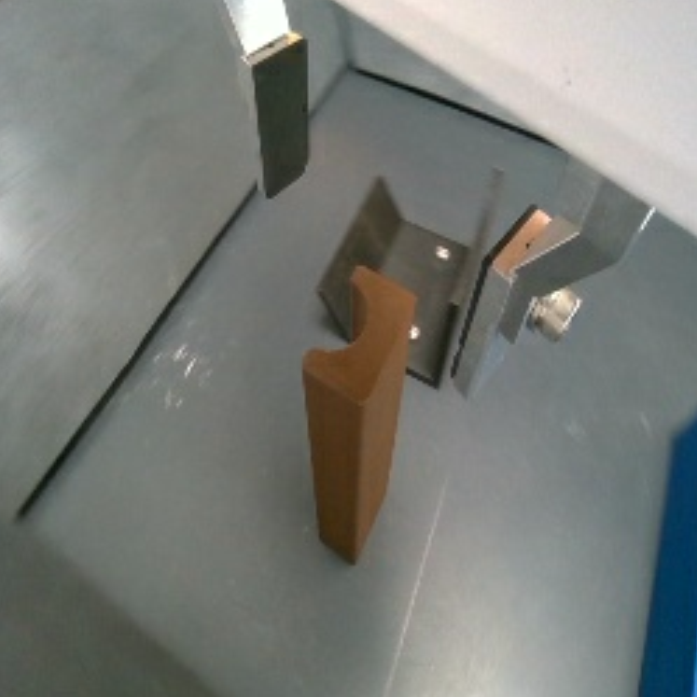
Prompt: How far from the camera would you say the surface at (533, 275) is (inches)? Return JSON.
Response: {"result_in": 3.9}

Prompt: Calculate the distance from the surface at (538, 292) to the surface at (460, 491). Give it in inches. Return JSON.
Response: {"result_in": 8.9}

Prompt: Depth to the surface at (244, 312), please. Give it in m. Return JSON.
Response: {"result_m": 0.377}

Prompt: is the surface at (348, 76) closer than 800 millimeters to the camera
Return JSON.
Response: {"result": true}

